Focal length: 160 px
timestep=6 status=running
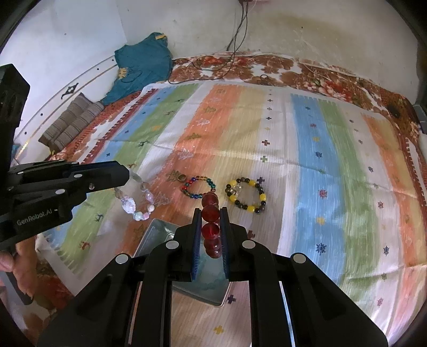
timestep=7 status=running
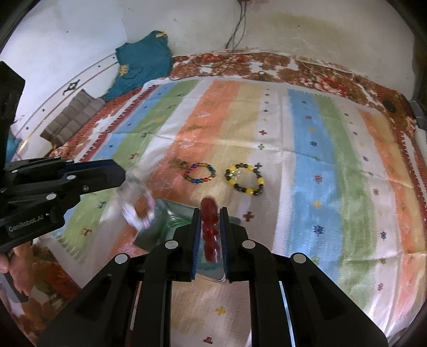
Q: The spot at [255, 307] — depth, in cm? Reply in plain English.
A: Somewhere near 4.5 cm.
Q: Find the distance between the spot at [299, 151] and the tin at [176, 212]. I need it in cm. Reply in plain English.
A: Best guess: 30.9 cm.
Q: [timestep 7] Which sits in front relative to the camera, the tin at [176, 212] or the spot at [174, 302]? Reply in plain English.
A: Looks like the spot at [174, 302].
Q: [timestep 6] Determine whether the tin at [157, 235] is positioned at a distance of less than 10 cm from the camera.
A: no
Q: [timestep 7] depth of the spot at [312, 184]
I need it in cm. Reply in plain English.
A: About 30.1 cm.
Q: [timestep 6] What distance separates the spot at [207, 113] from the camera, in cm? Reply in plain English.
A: It's roughly 49.8 cm from the lens.
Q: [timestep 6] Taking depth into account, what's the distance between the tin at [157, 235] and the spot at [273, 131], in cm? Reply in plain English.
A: I'd say 36.9 cm.
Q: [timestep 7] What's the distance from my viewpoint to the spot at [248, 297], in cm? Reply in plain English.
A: Depth: 19.0 cm.
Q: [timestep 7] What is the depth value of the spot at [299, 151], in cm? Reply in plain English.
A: Approximately 35.4 cm.
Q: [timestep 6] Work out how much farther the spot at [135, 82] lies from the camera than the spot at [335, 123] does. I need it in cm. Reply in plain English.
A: The spot at [135, 82] sits 31.1 cm further back.
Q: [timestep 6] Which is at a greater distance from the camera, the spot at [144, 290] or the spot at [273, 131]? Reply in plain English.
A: the spot at [273, 131]
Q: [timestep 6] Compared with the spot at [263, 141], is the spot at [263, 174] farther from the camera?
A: no
